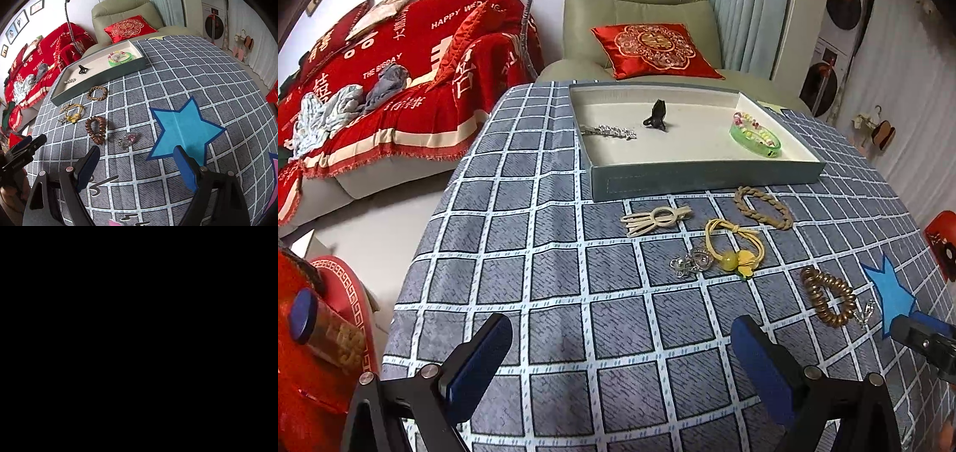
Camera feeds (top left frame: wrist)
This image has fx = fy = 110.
> Teleop here, how wide is the pink-stone brooch at pixel (128, 140) so I can set the jaws? Use cm. Answer in JSON.
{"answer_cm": 1.7}
> What's the camera's distance to the shallow grey-blue tray at pixel (97, 83)? Use cm. Answer in JSON.
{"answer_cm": 24.9}
